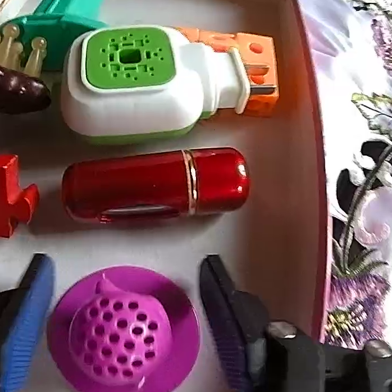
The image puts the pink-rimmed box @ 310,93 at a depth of 151mm.
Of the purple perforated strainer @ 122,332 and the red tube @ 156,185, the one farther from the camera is the red tube.
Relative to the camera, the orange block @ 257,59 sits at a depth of 161mm.
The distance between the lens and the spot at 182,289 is 134mm.
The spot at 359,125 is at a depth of 191mm.
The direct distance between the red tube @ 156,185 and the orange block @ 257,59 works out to 85mm.
